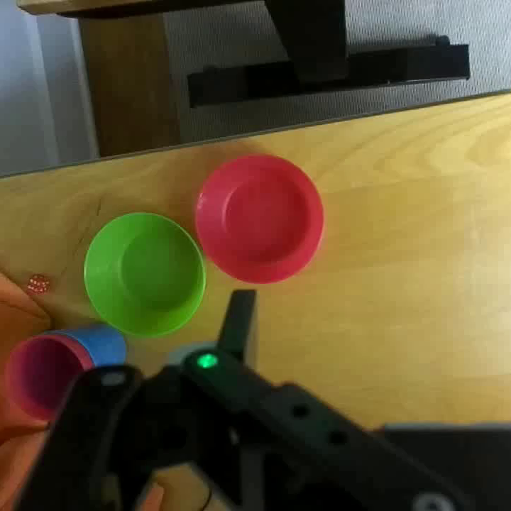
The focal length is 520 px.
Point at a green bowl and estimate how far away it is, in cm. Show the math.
Position in the image: (143, 256)
Opposite edges: (144, 213), (144, 336)
Apparent size = 336 − 213 = 123 px
Physical size ≈ 12.0 cm
Distance from the camera = focal length × physical size ÷ apparent size = 520 × 12.0 ÷ 123 = 50.7 cm
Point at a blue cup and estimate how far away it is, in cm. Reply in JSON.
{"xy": [99, 338], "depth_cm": 51.6}
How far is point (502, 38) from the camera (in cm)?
117.8
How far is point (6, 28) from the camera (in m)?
1.063
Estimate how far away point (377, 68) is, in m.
1.115
